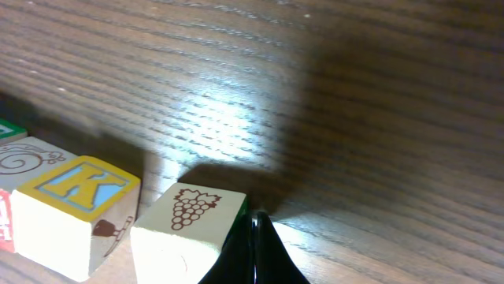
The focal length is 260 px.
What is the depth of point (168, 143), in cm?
9.9
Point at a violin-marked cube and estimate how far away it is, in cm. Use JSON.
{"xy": [74, 205], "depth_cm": 8.7}
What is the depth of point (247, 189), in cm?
9.8
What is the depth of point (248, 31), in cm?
7.8
